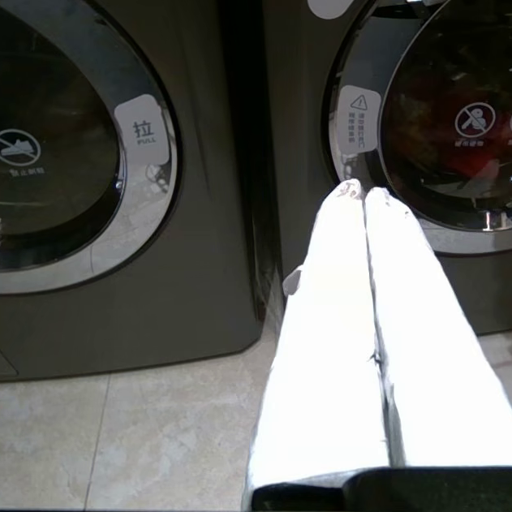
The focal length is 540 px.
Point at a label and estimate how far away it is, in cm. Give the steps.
Pixel: (139, 113)
Opposite edges: (122, 140), (164, 125)
Size in pixels = √((164 − 122)² + (140 − 125)²) = 45 px
True size ≈ 5.5 cm
Distance = focal length × true size ÷ size in pixels = 540 × 5.5 ÷ 45 = 66.0 cm
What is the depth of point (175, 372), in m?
1.078
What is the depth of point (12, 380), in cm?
104.1
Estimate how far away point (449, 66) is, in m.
0.646
